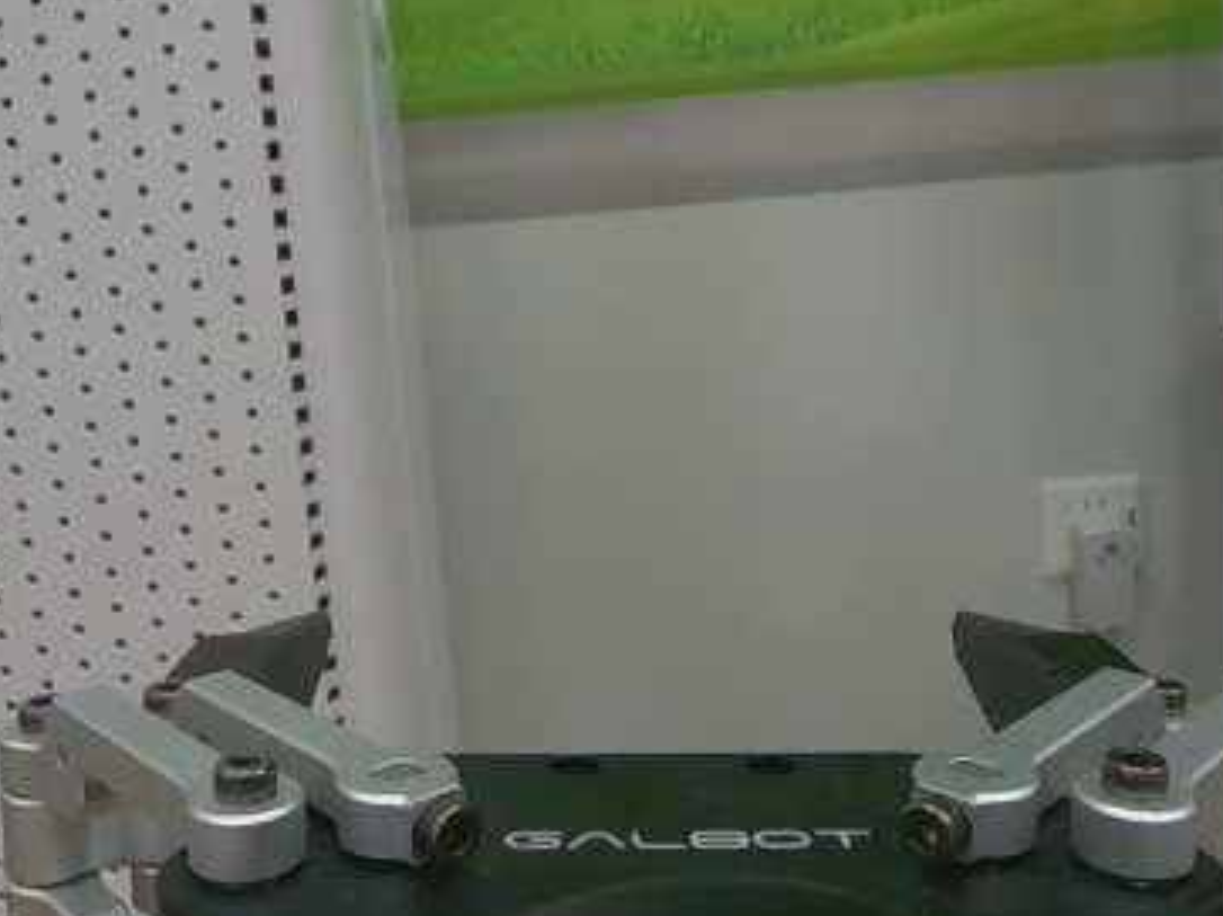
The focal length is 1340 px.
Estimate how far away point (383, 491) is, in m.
0.608
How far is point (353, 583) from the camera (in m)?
0.586
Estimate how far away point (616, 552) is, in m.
1.121
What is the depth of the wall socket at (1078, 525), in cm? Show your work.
Real size ≈ 8.0 cm
Opposite edges: (1042, 525), (1140, 525)
Size in pixels = 1140 − 1042 = 98 px
Depth = focal length × real size ÷ size in pixels = 1340 × 8.0 ÷ 98 = 109.4 cm
